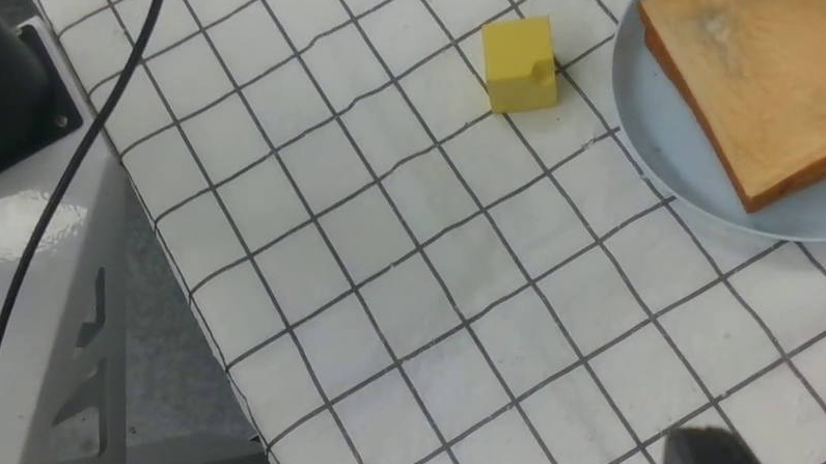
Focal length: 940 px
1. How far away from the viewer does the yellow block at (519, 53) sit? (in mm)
Its depth is about 485 mm.
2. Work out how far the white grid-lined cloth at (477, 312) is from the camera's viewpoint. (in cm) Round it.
The depth is 48 cm.
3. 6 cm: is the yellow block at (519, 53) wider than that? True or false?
False.
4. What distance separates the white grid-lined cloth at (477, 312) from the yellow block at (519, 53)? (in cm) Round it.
It comes to 14 cm.
